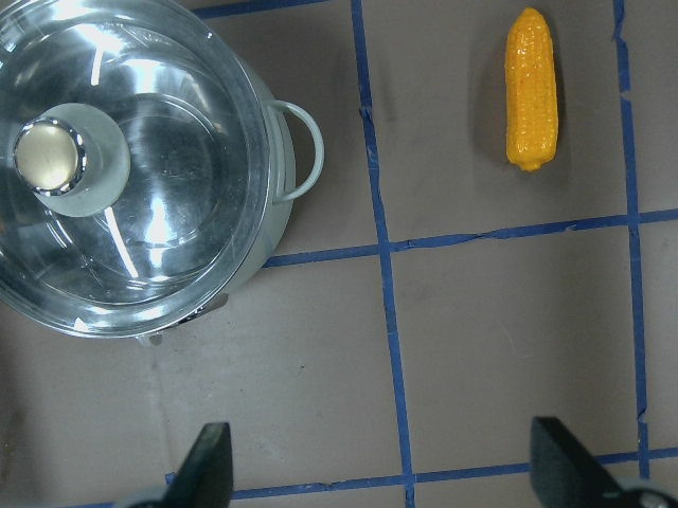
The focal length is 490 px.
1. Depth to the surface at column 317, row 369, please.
48.7 cm.
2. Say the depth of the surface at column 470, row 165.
46.0 cm.
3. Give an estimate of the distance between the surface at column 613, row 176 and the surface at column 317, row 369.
33.8 cm.
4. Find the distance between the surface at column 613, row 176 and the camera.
45.7 cm.
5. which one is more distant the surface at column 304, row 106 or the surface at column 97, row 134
The surface at column 304, row 106.
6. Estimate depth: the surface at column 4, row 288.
35.5 cm.
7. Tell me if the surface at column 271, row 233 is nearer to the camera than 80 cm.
Yes.
